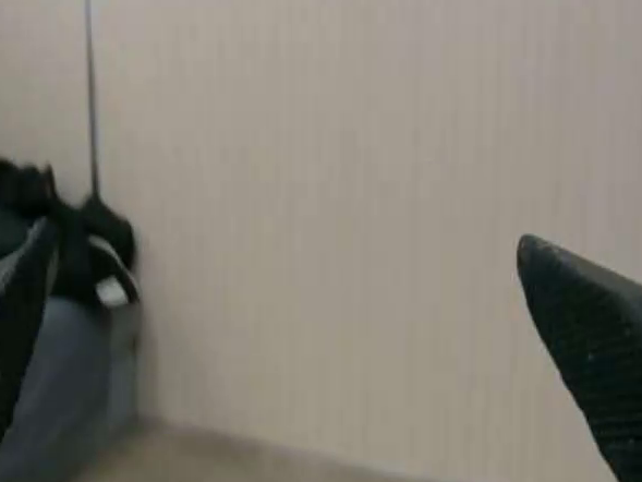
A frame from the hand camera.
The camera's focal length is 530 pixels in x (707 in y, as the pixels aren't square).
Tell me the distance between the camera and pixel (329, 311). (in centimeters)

110.8 cm.

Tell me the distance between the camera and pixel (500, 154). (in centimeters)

100.4 cm.

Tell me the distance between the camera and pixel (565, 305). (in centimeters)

11.1 cm.

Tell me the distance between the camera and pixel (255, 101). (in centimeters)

110.6 cm.

